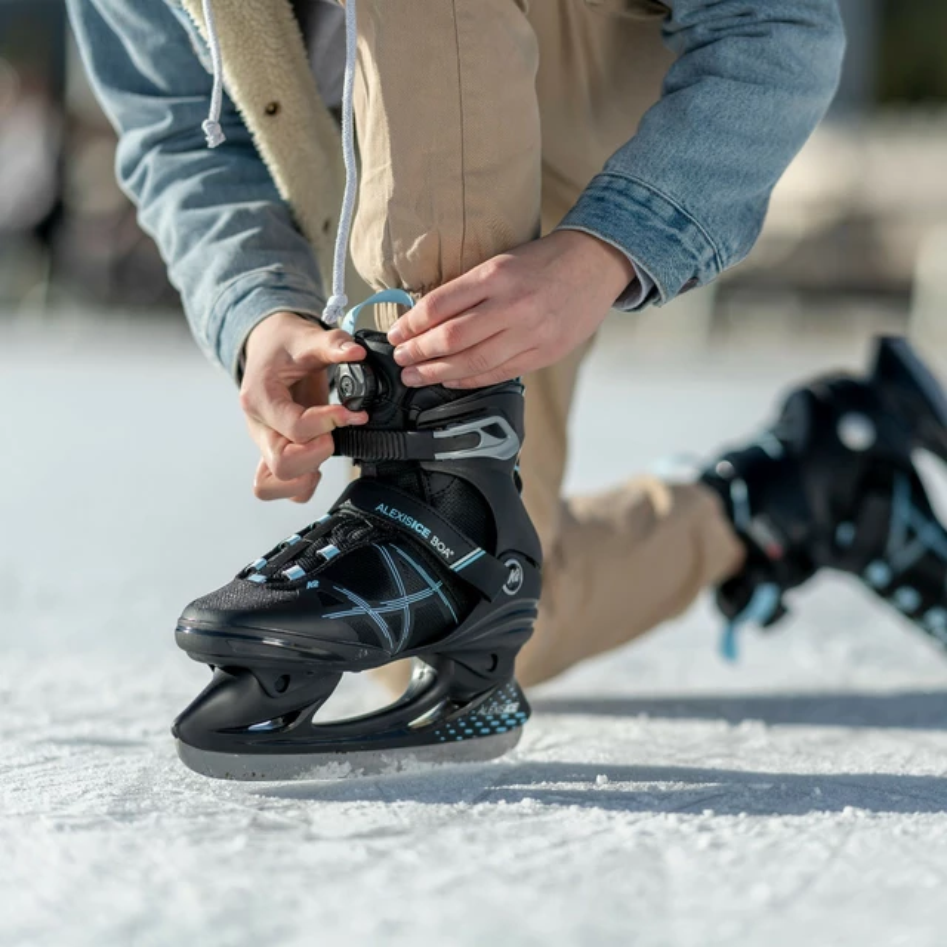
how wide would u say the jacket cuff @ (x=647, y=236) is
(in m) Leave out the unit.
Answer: 0.12
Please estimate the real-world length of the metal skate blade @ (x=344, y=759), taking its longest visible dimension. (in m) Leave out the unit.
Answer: 0.26
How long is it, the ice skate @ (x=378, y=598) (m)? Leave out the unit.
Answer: 0.36
